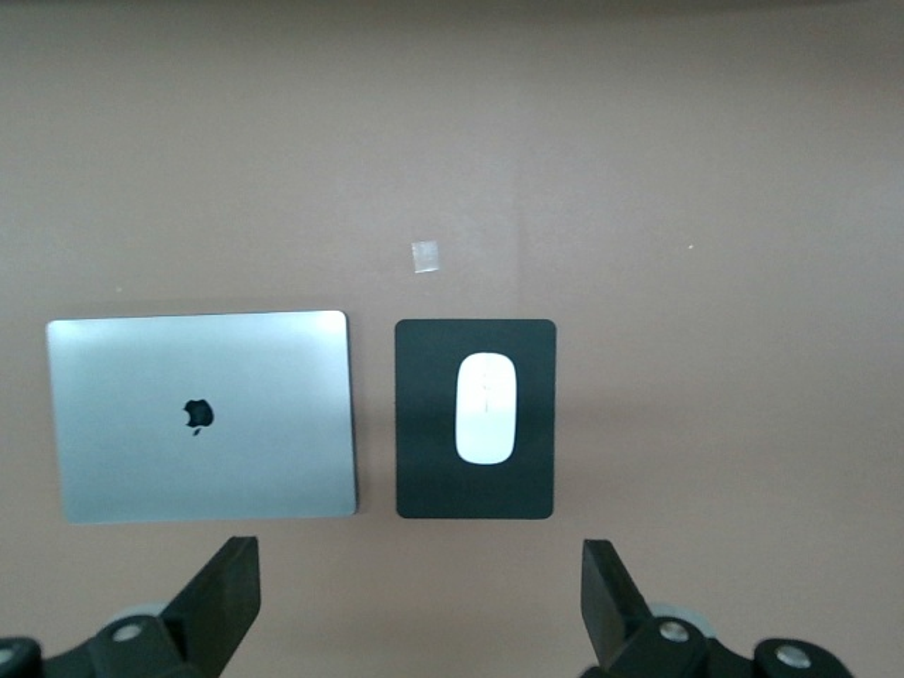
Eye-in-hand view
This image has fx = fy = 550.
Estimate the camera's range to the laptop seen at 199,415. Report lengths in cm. 55.7 cm, roughly.
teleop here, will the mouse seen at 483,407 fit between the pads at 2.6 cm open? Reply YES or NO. NO.
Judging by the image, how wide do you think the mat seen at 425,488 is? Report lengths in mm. 162 mm wide.
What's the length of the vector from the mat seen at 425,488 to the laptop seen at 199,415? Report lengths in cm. roughly 24.3 cm
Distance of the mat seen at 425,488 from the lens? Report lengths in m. I'd say 0.569 m.
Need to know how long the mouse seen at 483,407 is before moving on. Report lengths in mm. I'd say 114 mm.
